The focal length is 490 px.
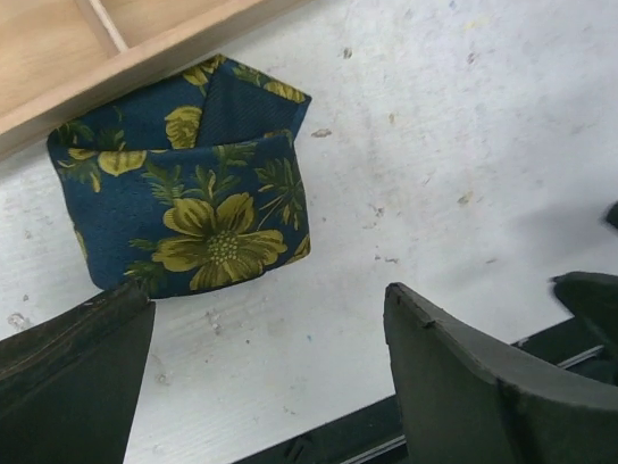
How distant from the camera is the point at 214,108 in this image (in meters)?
0.236

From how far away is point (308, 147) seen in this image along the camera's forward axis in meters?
0.260

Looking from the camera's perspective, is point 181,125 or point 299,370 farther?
point 299,370

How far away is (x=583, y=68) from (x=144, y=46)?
0.887 feet

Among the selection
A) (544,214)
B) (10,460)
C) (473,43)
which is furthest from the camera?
(544,214)

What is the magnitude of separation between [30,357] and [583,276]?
0.184 meters

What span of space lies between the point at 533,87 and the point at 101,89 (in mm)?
248

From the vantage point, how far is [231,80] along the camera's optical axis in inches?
9.40

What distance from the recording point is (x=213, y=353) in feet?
0.830

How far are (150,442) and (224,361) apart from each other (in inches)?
2.18

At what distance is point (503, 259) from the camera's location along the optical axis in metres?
0.308

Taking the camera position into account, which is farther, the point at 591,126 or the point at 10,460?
the point at 591,126

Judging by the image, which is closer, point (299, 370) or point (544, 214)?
point (299, 370)

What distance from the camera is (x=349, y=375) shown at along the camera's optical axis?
0.281 meters

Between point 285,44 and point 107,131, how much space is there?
0.100 metres

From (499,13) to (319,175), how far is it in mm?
146

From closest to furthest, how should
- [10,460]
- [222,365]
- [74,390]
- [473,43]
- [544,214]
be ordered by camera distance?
[10,460]
[74,390]
[222,365]
[473,43]
[544,214]

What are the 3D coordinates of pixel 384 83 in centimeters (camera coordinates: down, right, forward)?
(-8.1, 4.1, 27.2)

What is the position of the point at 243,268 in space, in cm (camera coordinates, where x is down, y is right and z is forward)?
(1.5, -2.7, 19.8)

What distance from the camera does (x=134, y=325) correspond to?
13.0 centimetres

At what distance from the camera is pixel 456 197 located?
293mm

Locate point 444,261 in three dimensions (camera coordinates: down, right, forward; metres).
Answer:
(0.017, 0.080, 0.294)

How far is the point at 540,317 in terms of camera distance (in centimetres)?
32.2
